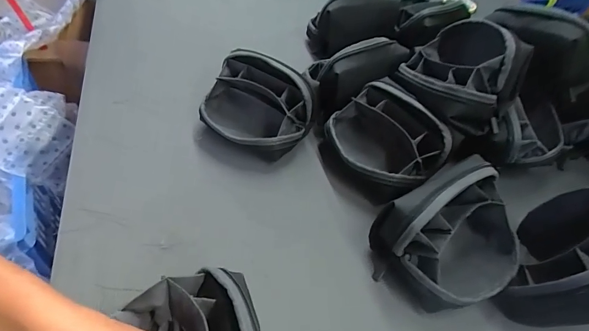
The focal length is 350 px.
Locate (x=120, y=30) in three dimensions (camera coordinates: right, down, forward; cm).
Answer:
(-52.0, -40.5, 105.1)

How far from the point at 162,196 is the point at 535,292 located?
0.474 m

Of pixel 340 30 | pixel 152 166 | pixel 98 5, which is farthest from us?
pixel 98 5

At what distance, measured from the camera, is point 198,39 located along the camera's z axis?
112.9 centimetres

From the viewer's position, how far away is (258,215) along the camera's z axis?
49.3 cm

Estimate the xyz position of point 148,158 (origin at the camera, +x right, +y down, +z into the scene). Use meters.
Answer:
(-0.228, -0.012, 0.548)

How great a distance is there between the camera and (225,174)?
53.9cm

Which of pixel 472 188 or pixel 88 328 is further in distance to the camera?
pixel 472 188

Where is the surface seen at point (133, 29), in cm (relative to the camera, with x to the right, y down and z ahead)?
(-48.9, -41.2, 106.6)

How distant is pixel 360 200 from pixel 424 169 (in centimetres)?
10.2

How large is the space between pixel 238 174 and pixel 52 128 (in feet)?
2.178

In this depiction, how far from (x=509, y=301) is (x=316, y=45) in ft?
1.972

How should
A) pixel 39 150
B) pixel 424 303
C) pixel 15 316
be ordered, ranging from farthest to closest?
pixel 39 150 > pixel 424 303 > pixel 15 316

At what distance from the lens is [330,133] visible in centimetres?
54.7

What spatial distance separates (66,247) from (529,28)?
692 millimetres

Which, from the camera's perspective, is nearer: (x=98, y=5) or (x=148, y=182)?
(x=148, y=182)

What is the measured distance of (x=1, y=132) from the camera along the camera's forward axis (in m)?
0.866

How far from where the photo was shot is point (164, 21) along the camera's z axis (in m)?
1.098

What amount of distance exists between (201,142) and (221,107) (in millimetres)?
79

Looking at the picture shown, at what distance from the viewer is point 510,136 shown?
50.3 centimetres

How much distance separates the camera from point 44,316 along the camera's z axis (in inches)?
8.53

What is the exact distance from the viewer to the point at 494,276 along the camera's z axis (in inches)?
17.06
